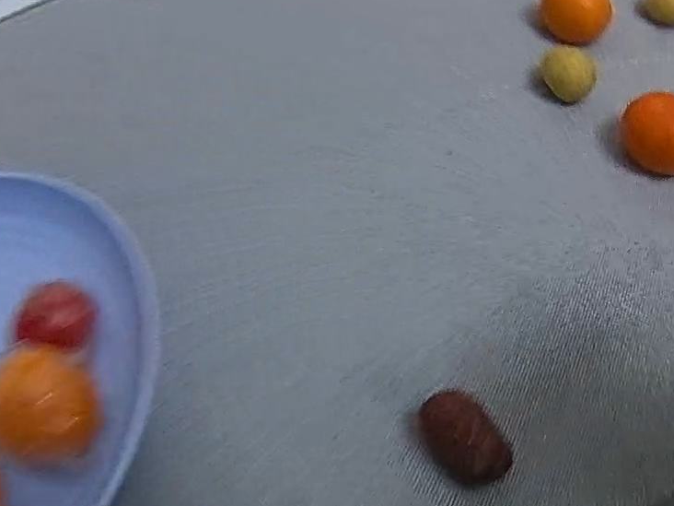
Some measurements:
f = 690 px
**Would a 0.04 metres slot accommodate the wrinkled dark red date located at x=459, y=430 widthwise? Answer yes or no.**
yes

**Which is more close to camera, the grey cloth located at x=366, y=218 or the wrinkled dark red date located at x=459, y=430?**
wrinkled dark red date

